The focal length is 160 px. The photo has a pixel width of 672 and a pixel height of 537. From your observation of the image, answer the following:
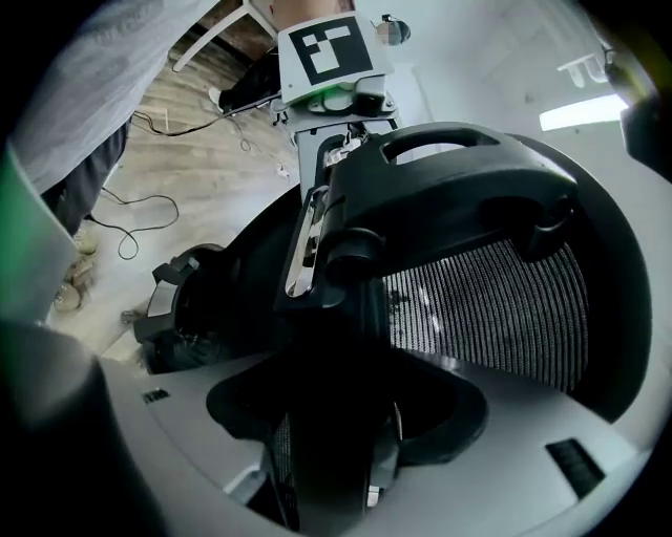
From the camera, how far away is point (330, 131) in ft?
0.477

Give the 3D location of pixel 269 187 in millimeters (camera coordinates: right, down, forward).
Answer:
(-926, -1122, 1955)

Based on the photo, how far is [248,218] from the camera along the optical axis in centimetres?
161.5

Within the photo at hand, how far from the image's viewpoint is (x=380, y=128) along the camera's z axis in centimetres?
14.2

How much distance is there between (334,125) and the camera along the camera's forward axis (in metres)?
0.142

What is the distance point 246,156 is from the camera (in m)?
1.568

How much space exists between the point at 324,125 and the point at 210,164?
71.33 inches

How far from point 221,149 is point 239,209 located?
71.7cm

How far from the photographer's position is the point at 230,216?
54.91 inches

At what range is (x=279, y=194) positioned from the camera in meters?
2.160

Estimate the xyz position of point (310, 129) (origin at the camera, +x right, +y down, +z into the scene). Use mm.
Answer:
(-30, -158, 145)

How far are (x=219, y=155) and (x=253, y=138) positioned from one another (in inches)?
28.67

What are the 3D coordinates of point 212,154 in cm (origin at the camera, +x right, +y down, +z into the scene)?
(-125.3, -115.4, 115.3)

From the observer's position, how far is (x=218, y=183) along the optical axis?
4.125 ft

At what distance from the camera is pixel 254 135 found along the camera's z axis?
5.473 feet
